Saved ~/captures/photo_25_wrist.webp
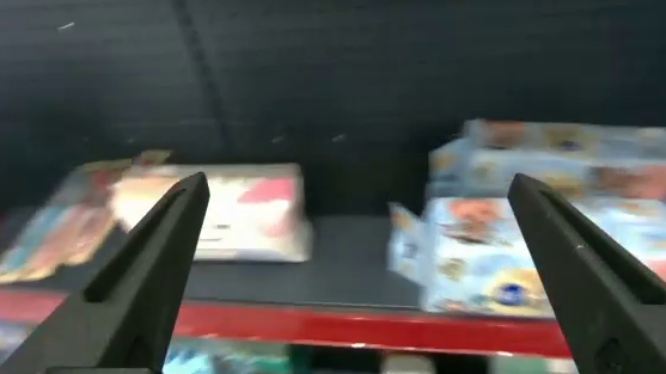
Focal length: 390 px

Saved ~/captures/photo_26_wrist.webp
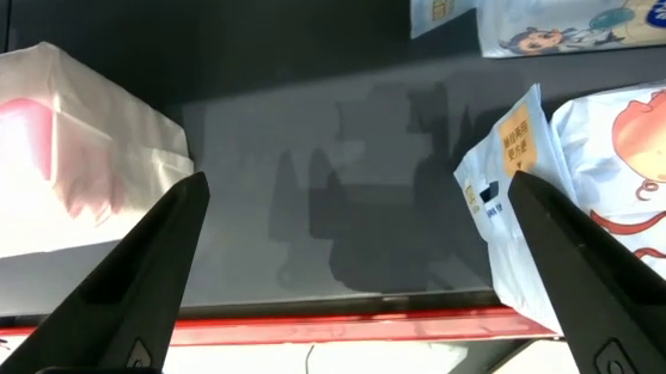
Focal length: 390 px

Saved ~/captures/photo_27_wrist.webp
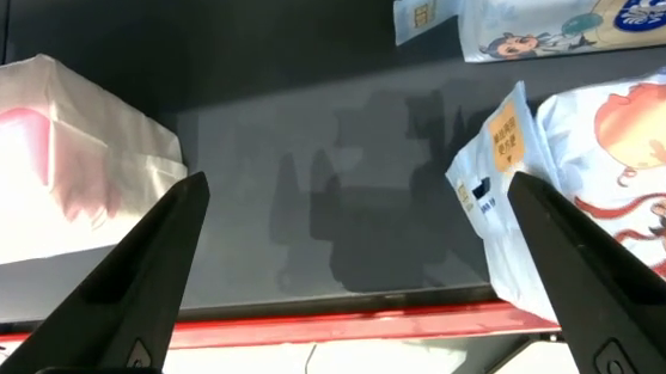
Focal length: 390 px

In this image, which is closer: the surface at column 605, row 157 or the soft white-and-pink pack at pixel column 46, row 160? the surface at column 605, row 157
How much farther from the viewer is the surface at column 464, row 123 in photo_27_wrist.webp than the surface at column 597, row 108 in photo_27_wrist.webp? 11.3 cm
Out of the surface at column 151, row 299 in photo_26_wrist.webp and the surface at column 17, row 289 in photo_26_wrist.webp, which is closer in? the surface at column 151, row 299 in photo_26_wrist.webp
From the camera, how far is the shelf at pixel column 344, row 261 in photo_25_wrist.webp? 45.2 cm
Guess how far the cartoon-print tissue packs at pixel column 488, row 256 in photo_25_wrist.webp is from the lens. 32.4 cm
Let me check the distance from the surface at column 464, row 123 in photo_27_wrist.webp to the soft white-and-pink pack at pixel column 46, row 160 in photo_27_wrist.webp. 20.5 cm
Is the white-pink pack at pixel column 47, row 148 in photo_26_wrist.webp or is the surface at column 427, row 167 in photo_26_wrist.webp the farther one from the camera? the surface at column 427, row 167 in photo_26_wrist.webp
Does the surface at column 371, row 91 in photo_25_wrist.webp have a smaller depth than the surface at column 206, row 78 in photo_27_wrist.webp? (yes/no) no
